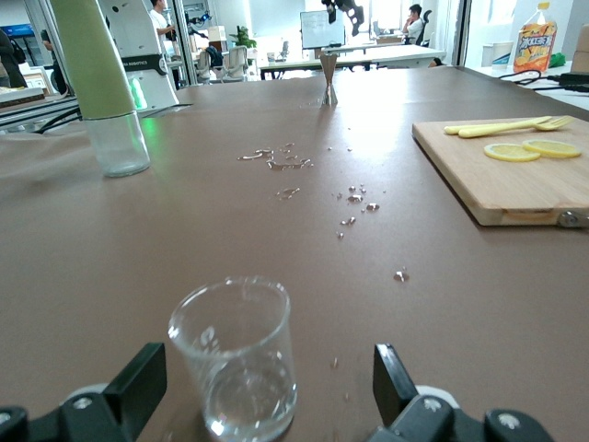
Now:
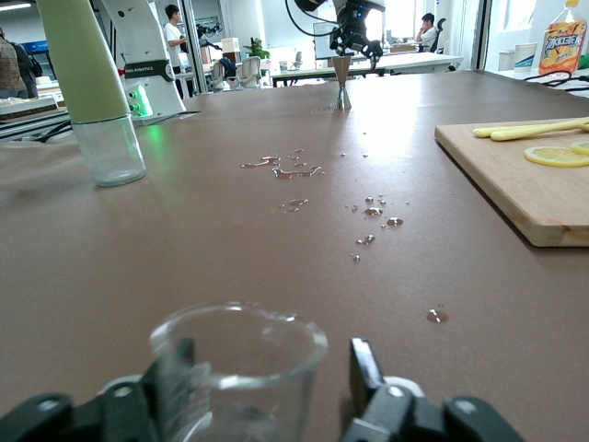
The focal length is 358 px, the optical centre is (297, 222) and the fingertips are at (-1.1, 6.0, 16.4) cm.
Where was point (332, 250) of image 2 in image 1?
[321, 230]
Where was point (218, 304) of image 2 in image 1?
[224, 280]
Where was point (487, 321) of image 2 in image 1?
[438, 279]
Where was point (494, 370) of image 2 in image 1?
[439, 312]
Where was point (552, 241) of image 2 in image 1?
[494, 221]
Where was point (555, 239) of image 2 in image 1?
[496, 220]
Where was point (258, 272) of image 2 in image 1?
[259, 249]
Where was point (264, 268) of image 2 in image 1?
[264, 246]
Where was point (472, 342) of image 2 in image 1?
[425, 293]
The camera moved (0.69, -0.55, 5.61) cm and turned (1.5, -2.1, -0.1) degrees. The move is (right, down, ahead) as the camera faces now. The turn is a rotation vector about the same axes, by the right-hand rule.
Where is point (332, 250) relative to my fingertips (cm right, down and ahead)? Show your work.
In image 1: (321, 230)
Lens distortion: small
Corrected for the turn = (321, 230) rotated by (-1.5, 2.1, 0.1) degrees = (334, 239)
Shift in y = 239 - 250 = -11 px
Pixels from centre = 239 - 222 = 17 px
Depth = (focal length * move down - pixels from centre * move ahead) / shift = (358 * (-0.55) - 17 * 5.61) / (-11) = (-196.9 - 95.37) / (-11) = -292.27 / (-11) = 26.6 cm
Right of the camera = (x - centre x) * depth / focal length = (332 - 297) * 26.6 / 358 = 2.6 cm
Down from the camera = (y - centre y) * depth / focal length = (250 - 222) * 26.6 / 358 = 2.1 cm
Offset = (right, down, depth) - fingertips = (2.6, 2.1, 26.6) - (-1.1, 6.0, 16.4) = (3.7, -3.9, 10.2) cm
Would closing now pinch that exact spot? no
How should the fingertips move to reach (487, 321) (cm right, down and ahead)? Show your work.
In image 1: (438, 279)
Lens distortion: small
Corrected for the turn = (438, 279) rotated by (-1.5, 2.1, 0.1) degrees = (454, 290)
Shift in x = 454 - 487 = -33 px
Pixels from centre = 454 - 297 = 157 px
Depth = (focal length * move right - pixels from centre * move ahead) / shift = (358 * 0.69 - 157 * 5.61) / (-33) = (247.02 - 880.77) / (-33) = -633.75 / (-33) = 19.2 cm
Right of the camera = (x - centre x) * depth / focal length = (487 - 297) * 19.2 / 358 = 10.2 cm
Down from the camera = (y - centre y) * depth / focal length = (321 - 222) * 19.2 / 358 = 5.3 cm
Offset = (right, down, depth) - fingertips = (10.2, 5.3, 19.2) - (-1.1, 6.0, 16.4) = (11.3, -0.7, 2.8) cm
Would closing now pinch that exact spot? no
